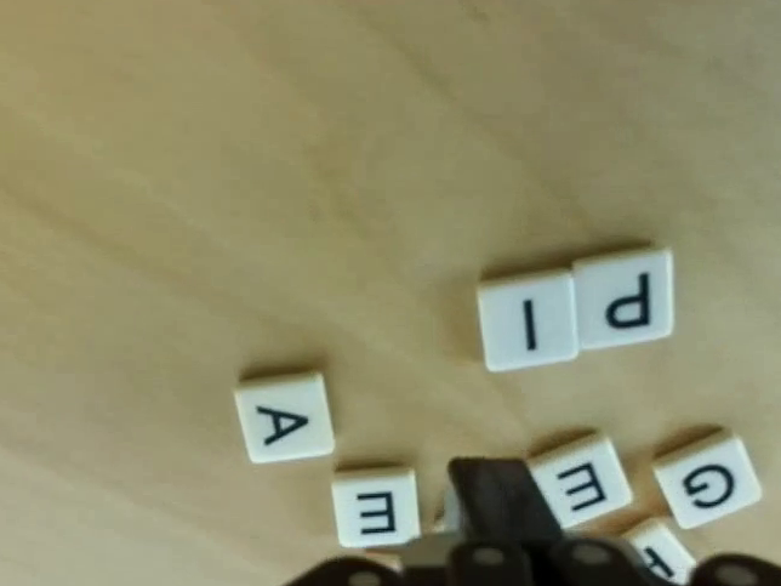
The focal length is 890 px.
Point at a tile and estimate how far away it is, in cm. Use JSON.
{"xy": [285, 419], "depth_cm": 18.9}
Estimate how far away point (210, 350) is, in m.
0.19
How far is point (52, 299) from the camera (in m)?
0.18
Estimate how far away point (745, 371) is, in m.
0.18
